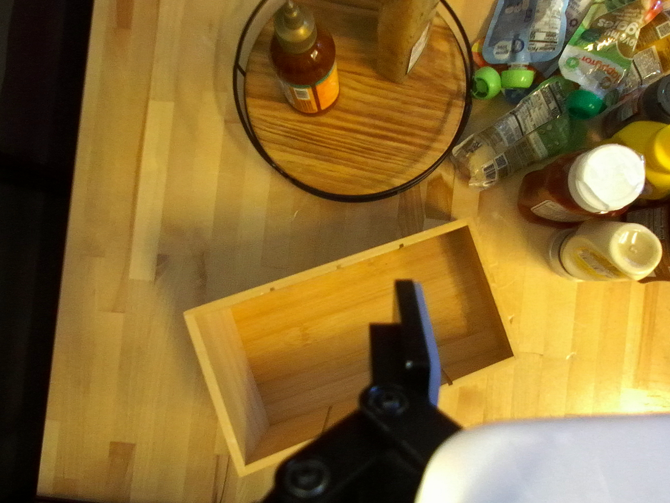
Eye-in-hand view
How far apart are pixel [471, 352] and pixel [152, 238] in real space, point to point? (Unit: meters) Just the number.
0.358
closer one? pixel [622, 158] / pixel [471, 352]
pixel [622, 158]
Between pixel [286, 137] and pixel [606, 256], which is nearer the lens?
pixel [606, 256]
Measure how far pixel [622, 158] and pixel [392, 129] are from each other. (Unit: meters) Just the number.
0.221
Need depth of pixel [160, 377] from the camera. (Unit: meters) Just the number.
0.581
